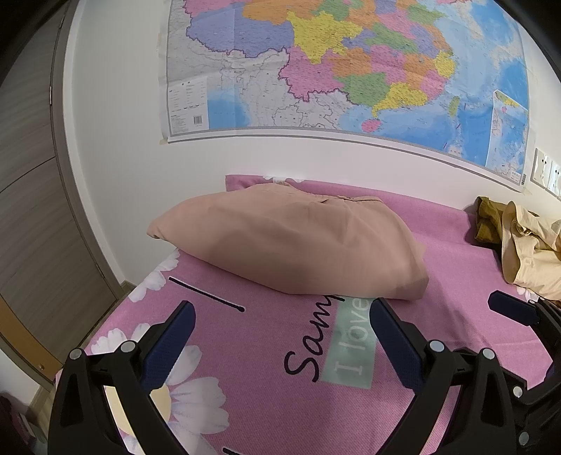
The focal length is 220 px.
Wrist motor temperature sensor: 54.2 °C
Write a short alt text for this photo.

A folded beige cloth lies on a pink flowered cover in front of a colourful wall map, with black gripper fingers in the foreground.

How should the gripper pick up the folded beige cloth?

Gently pinch a folded edge and lift slowly.

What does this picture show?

It shows a robot gripper's view of a beige piece of fabric on a pink surface with white flowers, with a large map on the wall behind and more fabric piled at the right.

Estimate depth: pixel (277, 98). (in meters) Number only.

0.343

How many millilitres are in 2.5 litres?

2,500 millilitres

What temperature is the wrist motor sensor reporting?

The wrist motor sensor is reporting 54.2 °C.

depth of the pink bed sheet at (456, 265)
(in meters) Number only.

0.248

